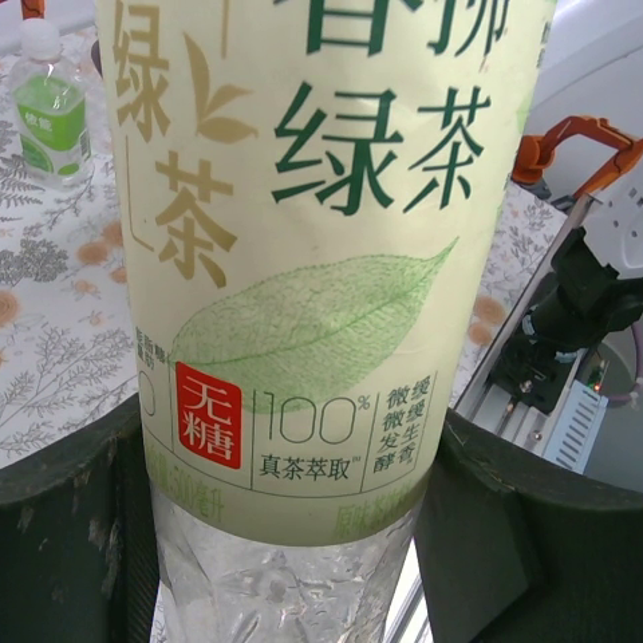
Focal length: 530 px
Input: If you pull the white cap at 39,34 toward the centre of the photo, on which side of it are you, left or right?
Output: right
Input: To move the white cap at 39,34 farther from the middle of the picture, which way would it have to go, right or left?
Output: left
